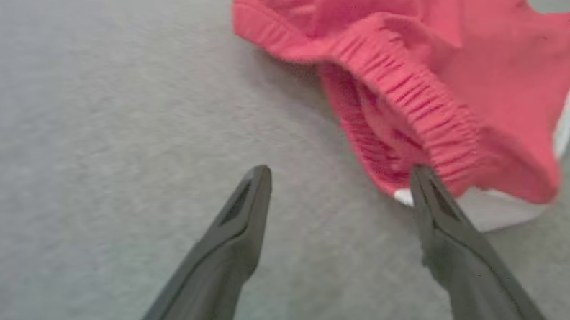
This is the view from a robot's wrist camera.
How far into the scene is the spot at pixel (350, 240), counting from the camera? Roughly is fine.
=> roughly 12 cm
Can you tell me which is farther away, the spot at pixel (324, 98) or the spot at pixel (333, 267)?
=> the spot at pixel (324, 98)
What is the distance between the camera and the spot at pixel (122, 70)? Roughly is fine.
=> roughly 18 cm
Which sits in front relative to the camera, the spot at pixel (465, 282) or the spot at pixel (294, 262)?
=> the spot at pixel (465, 282)
